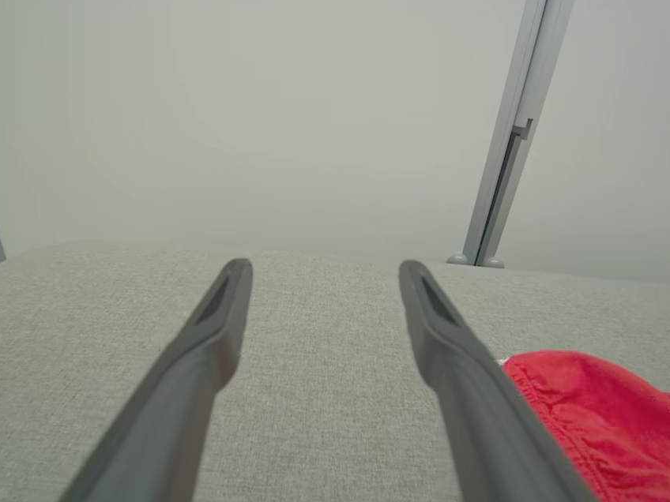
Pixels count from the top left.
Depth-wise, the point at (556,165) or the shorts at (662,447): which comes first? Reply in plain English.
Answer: Between the point at (556,165) and the shorts at (662,447), the lens is nearest to the shorts at (662,447).
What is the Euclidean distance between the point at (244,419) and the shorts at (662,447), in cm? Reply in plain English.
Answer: A straight line from the point at (244,419) to the shorts at (662,447) would be 24.4cm long.
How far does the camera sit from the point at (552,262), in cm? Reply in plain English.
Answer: Relative to the camera, the point at (552,262) sits at a depth of 76.7cm.
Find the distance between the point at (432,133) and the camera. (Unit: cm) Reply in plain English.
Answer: The point at (432,133) has a depth from the camera of 66.8cm.
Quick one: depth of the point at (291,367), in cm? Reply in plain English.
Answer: The estimated depth of the point at (291,367) from the camera is 27.9cm.
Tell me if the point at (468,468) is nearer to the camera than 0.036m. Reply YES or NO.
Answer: NO
